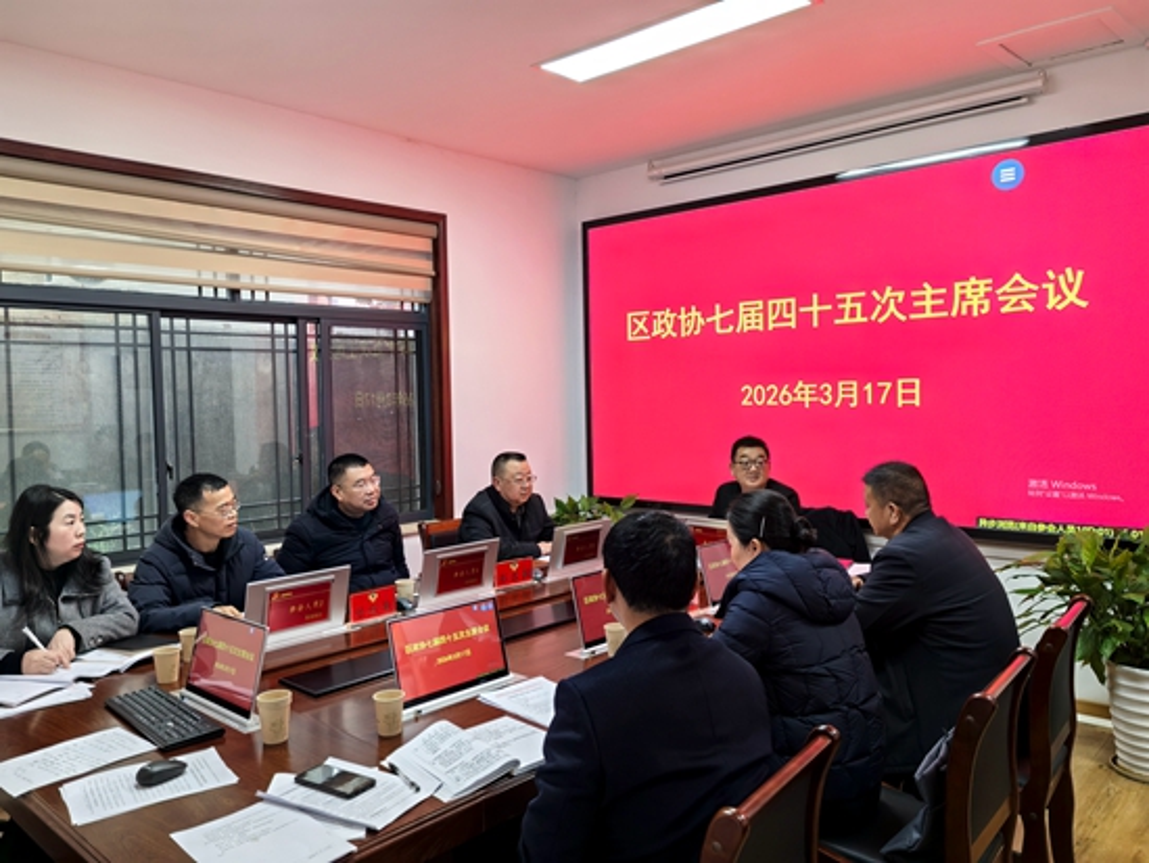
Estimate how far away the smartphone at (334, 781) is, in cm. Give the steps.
Opposite edges: (301, 772), (366, 790)
Actual size across the line of sight ≈ 13.4 cm
Size in the image = √((366 - 301)² + (790 - 772)²) = 67 px
Focal length ≈ 900 px
Distance = focal length · actual size / size in the image = 900 · 13.4 / 67 = 180.0 cm
